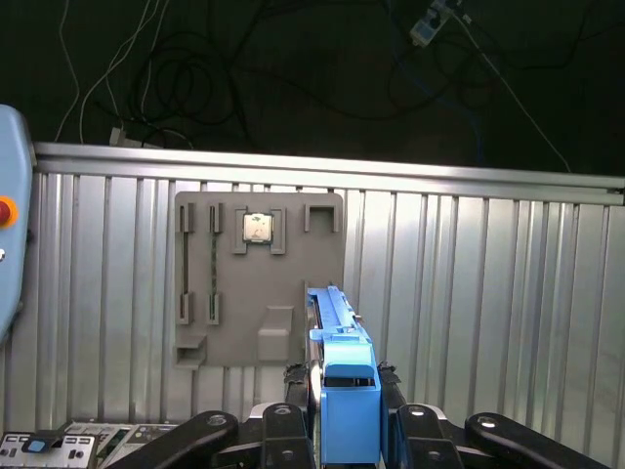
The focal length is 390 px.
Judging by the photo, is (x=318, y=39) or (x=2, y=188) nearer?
(x=2, y=188)

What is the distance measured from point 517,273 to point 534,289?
32 mm

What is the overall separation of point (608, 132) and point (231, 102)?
1298mm

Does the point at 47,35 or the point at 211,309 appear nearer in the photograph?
the point at 211,309

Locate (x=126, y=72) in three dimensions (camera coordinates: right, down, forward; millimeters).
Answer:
(-618, -553, 1272)

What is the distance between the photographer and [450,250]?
49.1 cm

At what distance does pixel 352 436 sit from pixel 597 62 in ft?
5.457

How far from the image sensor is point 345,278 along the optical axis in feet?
1.606

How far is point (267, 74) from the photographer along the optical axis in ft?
4.189

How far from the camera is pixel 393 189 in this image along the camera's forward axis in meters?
0.486

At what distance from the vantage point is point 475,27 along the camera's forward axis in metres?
1.288

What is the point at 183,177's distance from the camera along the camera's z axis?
0.478m

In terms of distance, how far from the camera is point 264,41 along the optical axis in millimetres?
1270

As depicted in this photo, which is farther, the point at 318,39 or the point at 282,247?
the point at 318,39

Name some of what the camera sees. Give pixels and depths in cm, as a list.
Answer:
- small chip (257,228): 46.4 cm
- grey fixture plate (259,278): 47.7 cm
- disk (337,337): 15.1 cm

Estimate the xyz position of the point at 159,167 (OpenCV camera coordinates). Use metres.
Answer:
(-0.190, -0.089, 0.478)

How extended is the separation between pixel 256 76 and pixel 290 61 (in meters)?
0.125

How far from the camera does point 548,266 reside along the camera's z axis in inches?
19.50
